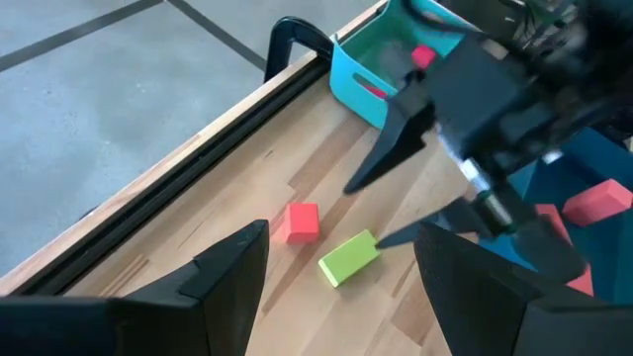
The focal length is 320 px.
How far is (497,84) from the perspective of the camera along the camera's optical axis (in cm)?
16.5

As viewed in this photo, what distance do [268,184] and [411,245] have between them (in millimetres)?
168

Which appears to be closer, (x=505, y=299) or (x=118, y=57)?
(x=505, y=299)

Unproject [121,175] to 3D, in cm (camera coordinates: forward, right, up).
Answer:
(117.5, -72.9, 2.0)

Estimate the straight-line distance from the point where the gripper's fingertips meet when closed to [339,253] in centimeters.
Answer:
20.8

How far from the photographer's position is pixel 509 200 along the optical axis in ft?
0.679

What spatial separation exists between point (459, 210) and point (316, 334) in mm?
165

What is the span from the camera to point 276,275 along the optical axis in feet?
0.987

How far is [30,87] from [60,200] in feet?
1.799

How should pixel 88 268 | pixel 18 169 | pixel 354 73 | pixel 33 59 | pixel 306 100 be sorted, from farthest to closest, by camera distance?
pixel 33 59 > pixel 18 169 > pixel 306 100 > pixel 354 73 > pixel 88 268

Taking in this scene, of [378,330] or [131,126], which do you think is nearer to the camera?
[378,330]

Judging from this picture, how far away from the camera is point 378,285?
318 millimetres

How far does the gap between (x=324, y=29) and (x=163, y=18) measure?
873 mm

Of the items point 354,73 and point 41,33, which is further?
point 41,33

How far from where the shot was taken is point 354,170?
378mm

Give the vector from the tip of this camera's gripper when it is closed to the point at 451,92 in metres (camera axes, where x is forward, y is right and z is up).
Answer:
(0.072, 0.066, 0.070)

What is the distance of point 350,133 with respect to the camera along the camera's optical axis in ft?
1.324

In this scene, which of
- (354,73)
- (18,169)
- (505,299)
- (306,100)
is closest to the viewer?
(505,299)

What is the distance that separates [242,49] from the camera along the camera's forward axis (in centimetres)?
164.7

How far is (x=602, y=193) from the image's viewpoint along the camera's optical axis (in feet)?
1.222

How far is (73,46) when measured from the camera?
55.58 inches

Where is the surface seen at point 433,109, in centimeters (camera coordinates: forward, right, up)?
(19.8, 7.1, 4.4)

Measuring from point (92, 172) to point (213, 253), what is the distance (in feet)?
4.403

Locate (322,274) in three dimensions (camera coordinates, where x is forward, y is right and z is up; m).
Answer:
(0.311, 0.004, -0.091)

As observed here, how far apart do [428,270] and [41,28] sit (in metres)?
1.977

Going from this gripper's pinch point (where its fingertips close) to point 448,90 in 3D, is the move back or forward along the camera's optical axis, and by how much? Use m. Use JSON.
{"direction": "forward", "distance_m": 0.074}

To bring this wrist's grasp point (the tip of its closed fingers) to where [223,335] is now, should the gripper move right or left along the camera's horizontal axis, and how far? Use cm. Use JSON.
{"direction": "left", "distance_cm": 3.0}
